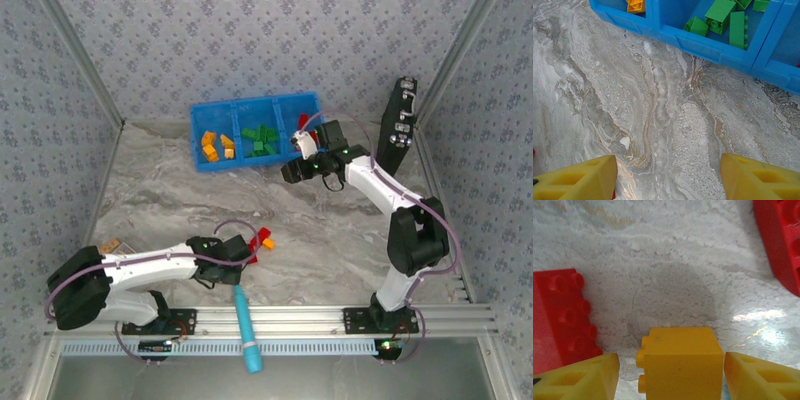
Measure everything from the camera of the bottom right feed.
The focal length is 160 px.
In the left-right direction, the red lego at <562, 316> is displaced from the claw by 5.3 centimeters to the left.
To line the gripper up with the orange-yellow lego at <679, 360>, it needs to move 0.4 centimeters to the right.
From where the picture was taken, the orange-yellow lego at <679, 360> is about 7.6 centimeters away.
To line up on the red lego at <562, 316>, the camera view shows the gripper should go up.
